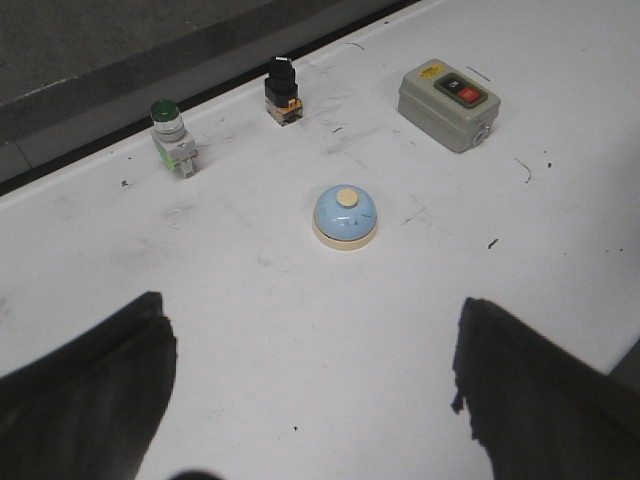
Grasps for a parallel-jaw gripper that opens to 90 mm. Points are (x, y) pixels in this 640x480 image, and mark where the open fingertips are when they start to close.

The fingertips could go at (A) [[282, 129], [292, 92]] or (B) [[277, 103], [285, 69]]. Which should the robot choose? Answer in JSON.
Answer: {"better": "B", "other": "finger_hits_object"}

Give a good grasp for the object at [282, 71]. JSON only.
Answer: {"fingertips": [[258, 96], [305, 73]]}

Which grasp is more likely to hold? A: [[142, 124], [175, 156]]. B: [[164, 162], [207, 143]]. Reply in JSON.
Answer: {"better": "A", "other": "misses"}

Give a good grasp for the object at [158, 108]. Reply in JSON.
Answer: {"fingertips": [[145, 137], [196, 125]]}

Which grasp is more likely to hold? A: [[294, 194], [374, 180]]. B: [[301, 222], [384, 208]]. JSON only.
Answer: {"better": "B", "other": "misses"}

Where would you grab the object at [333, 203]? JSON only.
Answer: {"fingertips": [[303, 215], [386, 223]]}

